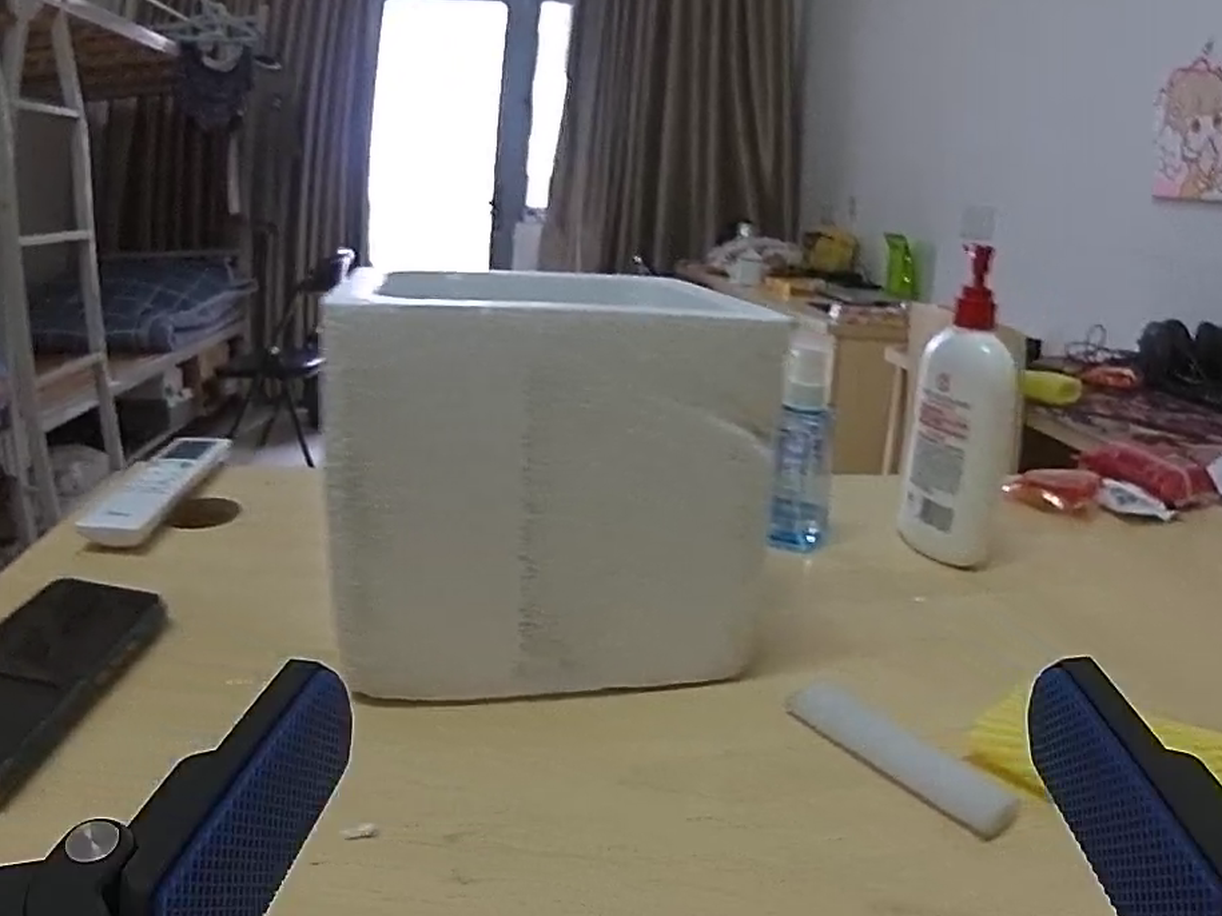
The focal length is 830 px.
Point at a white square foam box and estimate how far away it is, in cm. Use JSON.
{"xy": [549, 485], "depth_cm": 30.0}
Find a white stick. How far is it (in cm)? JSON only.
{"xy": [903, 759], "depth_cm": 28.6}
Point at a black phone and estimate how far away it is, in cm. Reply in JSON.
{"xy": [22, 692], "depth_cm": 23.7}
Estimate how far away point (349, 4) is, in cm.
318.0
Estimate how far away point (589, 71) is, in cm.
345.6
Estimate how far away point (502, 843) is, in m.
0.24
